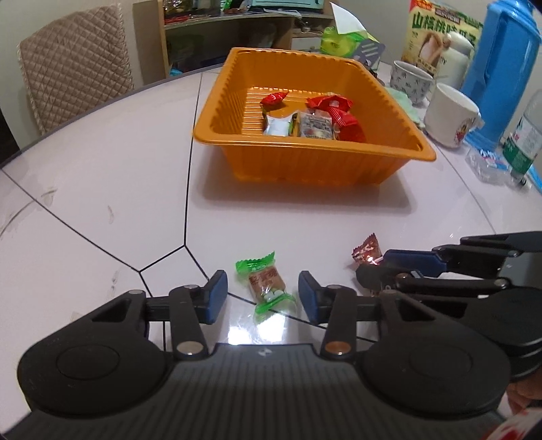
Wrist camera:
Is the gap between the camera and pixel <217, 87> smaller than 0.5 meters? yes
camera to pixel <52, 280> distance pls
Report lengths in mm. 163 millimeters
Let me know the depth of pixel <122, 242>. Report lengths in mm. 196 millimeters
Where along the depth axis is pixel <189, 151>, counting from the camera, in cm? 27.3 centimeters
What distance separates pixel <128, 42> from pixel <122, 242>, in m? 1.160 meters
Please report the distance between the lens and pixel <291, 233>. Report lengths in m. 0.214 meters
